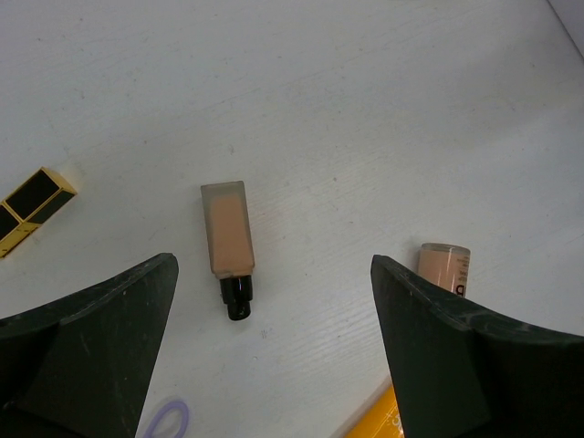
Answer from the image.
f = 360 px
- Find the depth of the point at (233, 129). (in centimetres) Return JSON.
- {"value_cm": 29.8}
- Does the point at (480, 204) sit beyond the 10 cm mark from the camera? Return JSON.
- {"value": true}
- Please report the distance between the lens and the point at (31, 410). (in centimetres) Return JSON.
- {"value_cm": 6.9}
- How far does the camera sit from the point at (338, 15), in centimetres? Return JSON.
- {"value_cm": 31.8}
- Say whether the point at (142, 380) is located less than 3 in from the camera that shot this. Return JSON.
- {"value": false}
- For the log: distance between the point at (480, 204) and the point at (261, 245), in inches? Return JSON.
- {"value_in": 7.6}
